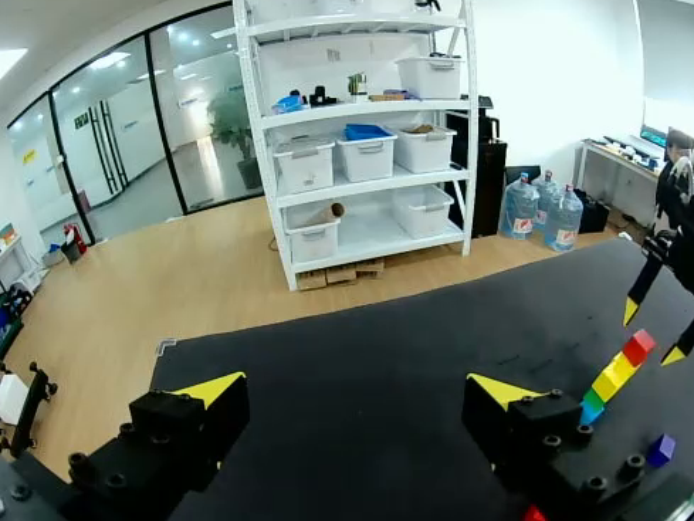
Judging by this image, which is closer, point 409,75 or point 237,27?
point 237,27

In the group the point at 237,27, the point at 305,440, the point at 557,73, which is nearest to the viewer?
the point at 305,440

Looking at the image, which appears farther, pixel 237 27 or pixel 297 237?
pixel 297 237

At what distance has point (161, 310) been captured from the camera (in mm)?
1623

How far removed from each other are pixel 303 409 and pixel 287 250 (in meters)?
1.300

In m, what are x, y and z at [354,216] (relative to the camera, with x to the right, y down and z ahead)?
(0.047, -0.298, 2.009)

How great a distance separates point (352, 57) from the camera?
148.5 cm

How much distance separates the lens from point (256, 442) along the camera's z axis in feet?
0.989

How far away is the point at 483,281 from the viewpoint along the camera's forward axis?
0.511 meters

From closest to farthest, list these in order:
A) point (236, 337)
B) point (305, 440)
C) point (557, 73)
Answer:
point (305, 440), point (236, 337), point (557, 73)

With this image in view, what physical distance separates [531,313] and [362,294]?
1.207m

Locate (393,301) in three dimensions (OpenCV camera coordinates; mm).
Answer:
(78, 69, 493)

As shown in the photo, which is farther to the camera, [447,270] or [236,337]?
[447,270]

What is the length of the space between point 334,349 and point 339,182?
1.170 meters

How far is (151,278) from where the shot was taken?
1925 mm

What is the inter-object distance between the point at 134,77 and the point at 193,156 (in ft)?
3.741

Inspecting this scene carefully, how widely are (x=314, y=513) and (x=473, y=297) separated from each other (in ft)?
1.344

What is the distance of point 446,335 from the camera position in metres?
0.419

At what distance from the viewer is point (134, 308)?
64.63 inches

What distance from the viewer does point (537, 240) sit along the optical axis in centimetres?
182.9

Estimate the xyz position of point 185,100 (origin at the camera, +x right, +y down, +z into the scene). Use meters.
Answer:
(-1.540, -1.530, 2.241)

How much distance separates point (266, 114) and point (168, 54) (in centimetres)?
167.5

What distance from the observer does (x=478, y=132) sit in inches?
65.50
